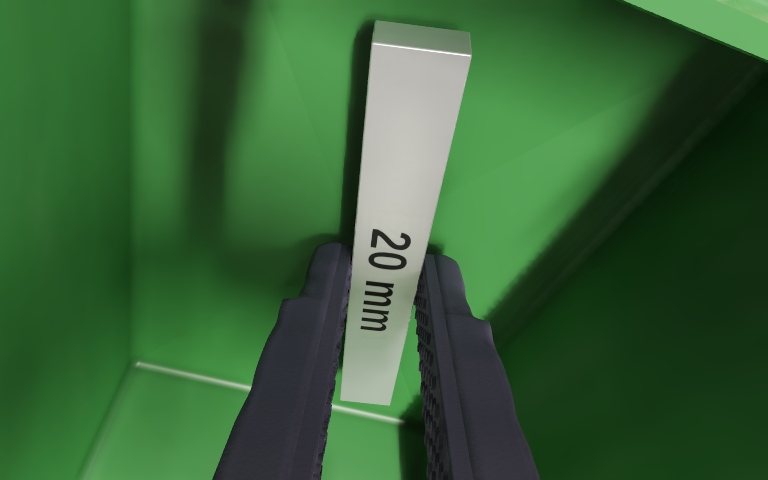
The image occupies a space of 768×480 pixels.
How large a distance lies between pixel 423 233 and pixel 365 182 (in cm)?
2.2

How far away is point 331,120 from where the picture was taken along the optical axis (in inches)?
5.63

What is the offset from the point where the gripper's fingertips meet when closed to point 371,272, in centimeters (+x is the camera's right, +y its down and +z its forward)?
(-0.4, -0.1, -1.0)

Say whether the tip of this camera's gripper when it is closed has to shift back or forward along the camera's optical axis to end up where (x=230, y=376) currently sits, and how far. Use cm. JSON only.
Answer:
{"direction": "forward", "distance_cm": 7.9}

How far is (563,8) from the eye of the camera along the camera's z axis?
0.118 meters

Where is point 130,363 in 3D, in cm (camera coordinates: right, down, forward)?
(-11.0, 5.4, 23.8)

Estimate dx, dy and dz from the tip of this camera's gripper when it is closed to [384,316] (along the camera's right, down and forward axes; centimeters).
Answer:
(0.0, 1.4, 0.5)

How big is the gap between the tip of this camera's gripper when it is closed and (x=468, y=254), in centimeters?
2.9

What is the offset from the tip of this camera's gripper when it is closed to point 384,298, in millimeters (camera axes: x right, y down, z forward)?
(0, 7, -1)

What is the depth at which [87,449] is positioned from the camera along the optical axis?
209 mm

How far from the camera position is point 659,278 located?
0.139 metres

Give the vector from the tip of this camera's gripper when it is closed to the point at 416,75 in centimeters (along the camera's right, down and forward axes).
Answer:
(0.6, -4.4, -5.6)

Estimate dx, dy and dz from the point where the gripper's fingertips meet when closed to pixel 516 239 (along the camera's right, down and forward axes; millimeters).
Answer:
(41, -10, 3)

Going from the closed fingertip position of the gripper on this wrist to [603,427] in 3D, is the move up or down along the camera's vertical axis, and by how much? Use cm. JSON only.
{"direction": "down", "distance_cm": 3.9}

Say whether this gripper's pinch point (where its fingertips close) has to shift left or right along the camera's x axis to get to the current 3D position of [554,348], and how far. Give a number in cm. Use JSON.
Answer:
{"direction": "right", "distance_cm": 5.5}

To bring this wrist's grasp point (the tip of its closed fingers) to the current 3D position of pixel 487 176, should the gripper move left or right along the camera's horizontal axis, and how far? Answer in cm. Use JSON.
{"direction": "right", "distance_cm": 2.9}

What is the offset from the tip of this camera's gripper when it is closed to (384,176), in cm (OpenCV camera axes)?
(0.0, -2.5, -3.6)

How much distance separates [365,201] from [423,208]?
1.5 cm

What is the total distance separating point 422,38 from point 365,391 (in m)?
0.140

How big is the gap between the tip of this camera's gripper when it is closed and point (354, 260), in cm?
1.6
